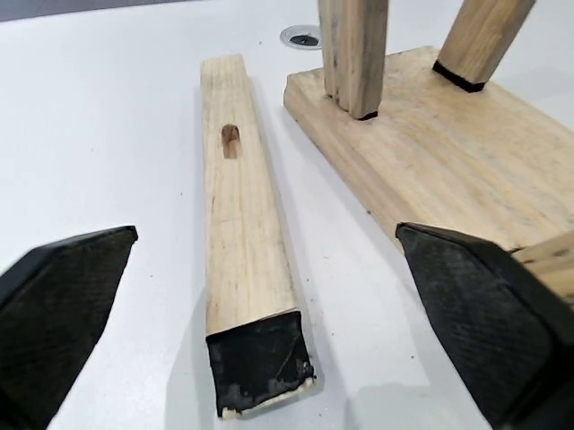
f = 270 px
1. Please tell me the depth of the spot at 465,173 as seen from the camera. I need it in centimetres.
About 14.8 centimetres from the camera.
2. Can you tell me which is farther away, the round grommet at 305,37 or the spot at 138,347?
The round grommet at 305,37, by depth.
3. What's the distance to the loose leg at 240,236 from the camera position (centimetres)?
Looks like 12.8 centimetres.
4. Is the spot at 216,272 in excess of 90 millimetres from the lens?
yes
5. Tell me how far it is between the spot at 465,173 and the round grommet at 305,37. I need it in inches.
Around 9.9 inches.
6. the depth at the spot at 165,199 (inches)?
Looks like 6.5 inches.
